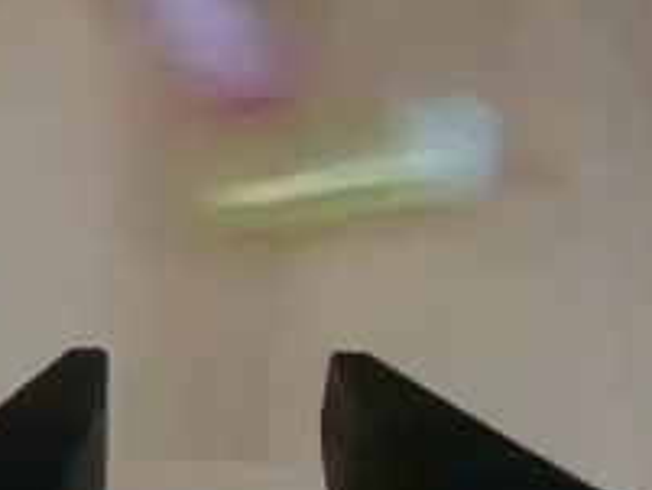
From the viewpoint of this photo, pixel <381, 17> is 311 millimeters away.
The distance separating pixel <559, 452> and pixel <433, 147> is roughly 86 millimeters.
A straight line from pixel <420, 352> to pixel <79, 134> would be 104 millimeters long.
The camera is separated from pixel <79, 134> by 271 millimeters.
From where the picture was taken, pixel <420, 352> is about 273 millimeters away.
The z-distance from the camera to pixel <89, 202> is 265 millimeters.
